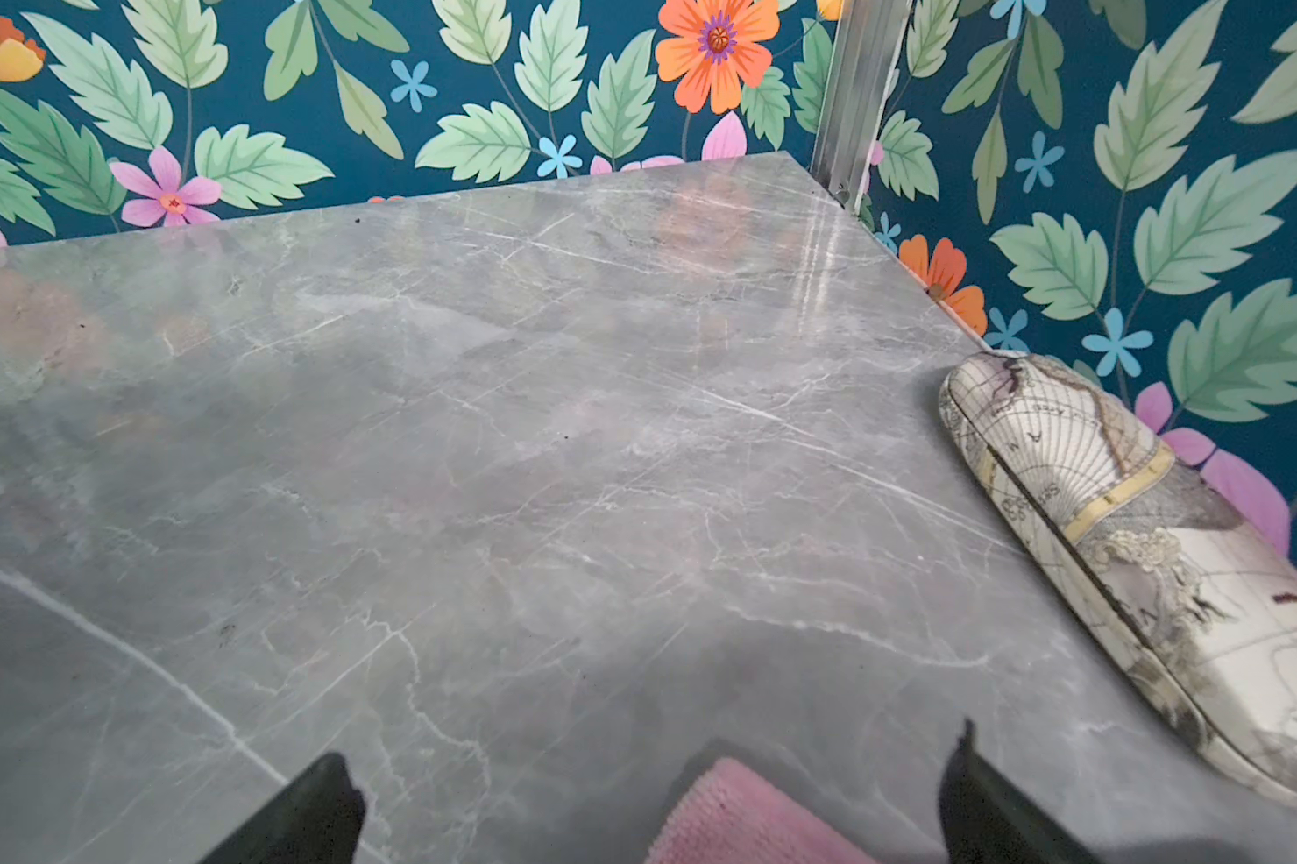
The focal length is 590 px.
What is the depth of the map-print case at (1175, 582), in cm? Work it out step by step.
Actual size: about 5.6 cm
Opposite edges: (1104, 650), (1244, 519)
Apparent size = sqrt((1244 - 1104)^2 + (650 - 519)^2) = 192 px
Distance from the camera = focal length * actual size / apparent size = 590 * 5.6 / 192 = 17.2 cm
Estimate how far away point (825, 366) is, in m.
0.290
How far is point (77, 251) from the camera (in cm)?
36.6
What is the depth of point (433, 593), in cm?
20.6
